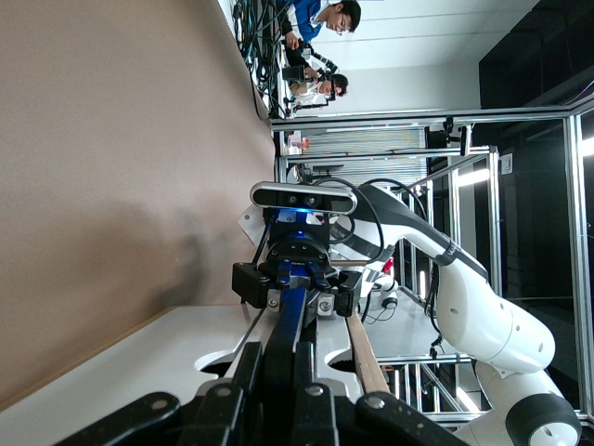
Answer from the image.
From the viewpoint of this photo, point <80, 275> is 10.3 in away.
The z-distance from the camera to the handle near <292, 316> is 7.2 in.
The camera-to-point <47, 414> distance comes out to 7.4 in.
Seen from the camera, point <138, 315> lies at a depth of 13.6 in.
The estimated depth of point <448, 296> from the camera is 21.2 in.
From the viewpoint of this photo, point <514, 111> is 53.2 in away.
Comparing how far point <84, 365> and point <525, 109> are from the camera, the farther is point <525, 109>.
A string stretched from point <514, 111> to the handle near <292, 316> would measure 59.3 in.
